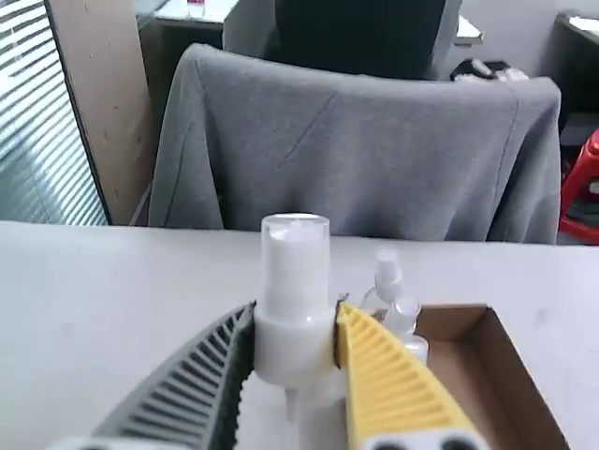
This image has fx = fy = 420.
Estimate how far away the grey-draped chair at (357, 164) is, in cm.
55.9
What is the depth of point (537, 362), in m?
0.41
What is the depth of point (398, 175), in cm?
57.5
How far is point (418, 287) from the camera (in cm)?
48.6
